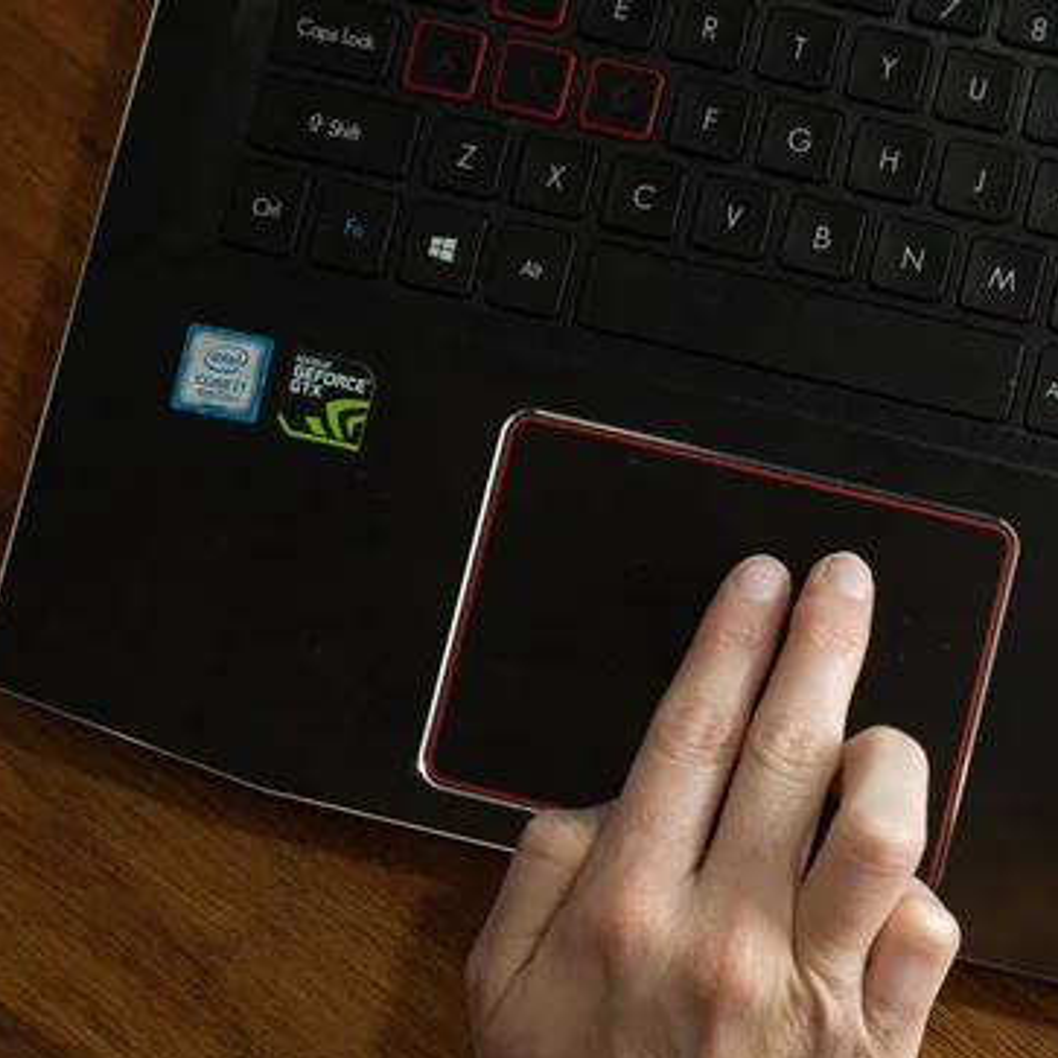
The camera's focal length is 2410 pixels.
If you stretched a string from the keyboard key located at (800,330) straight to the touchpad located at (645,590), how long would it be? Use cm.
Best guess: 6.2 cm.
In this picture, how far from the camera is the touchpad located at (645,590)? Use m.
Roughly 0.494 m from the viewpoint.
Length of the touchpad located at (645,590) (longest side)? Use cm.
It's 11.3 cm long.
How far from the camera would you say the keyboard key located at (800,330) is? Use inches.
The keyboard key located at (800,330) sits about 19.4 in away.
